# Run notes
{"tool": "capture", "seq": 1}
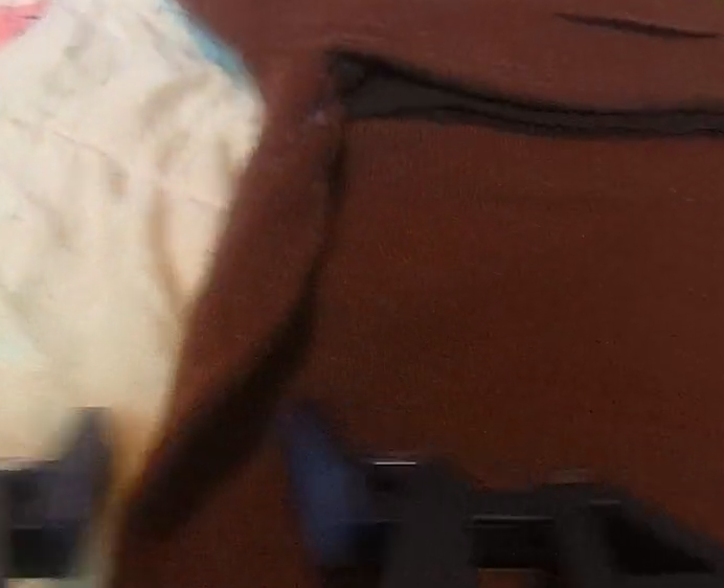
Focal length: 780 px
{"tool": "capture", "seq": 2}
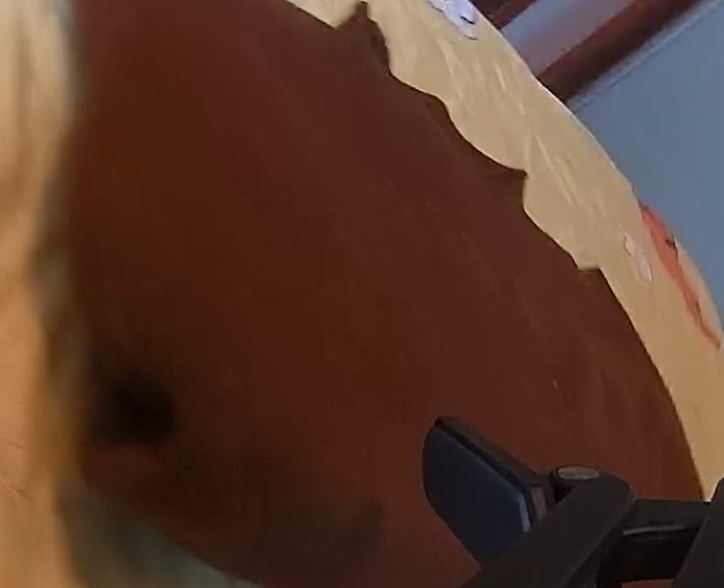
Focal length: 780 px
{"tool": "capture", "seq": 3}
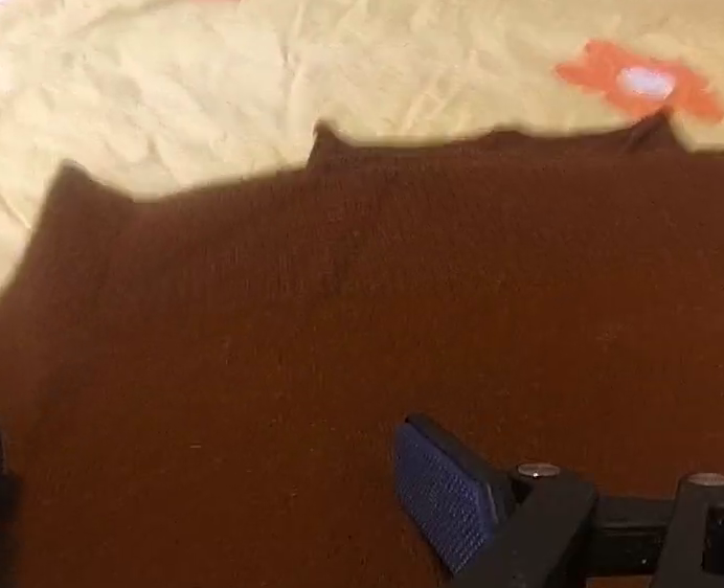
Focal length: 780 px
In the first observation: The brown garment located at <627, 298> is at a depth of eight inches.
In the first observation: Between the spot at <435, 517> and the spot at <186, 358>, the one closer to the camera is the spot at <435, 517>.
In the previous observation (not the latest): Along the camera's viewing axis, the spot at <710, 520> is four inches out.
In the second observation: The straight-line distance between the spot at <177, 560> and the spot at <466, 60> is twenty inches.
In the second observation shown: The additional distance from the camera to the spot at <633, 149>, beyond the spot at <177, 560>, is fifty-three inches.
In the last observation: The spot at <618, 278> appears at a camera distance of nine inches.
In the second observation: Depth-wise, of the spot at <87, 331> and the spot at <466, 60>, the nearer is the spot at <87, 331>.
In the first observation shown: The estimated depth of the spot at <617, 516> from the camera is four inches.
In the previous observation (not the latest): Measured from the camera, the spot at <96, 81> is nine inches away.
